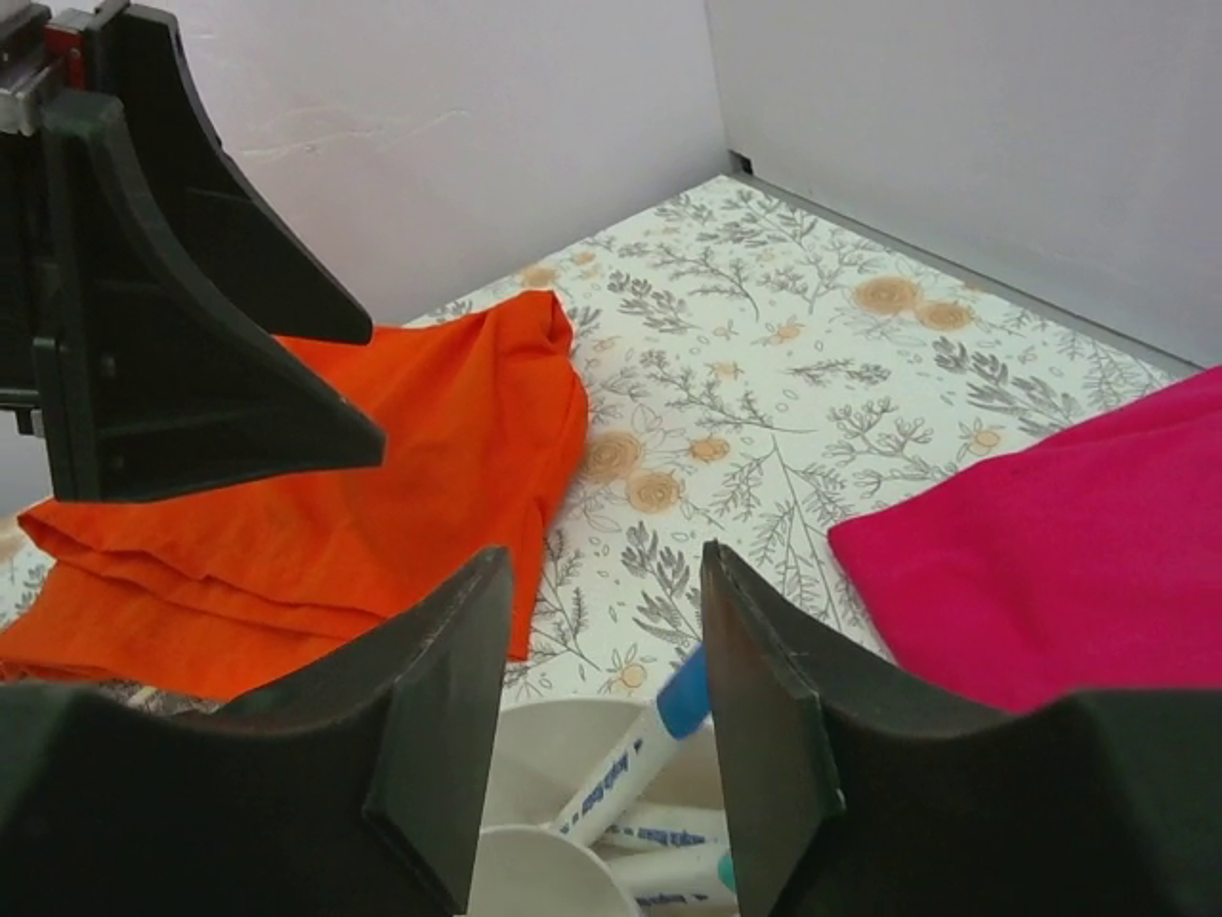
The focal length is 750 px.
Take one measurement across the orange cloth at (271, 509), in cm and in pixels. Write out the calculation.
Actual span: about 28.8 cm
Endpoints: (36, 542), (575, 468)
Span in the image = sqrt((575 - 36)^2 + (542 - 468)^2) = 544 px
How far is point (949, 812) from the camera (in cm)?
4.7
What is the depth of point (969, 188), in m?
0.455
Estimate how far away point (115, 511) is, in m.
0.404
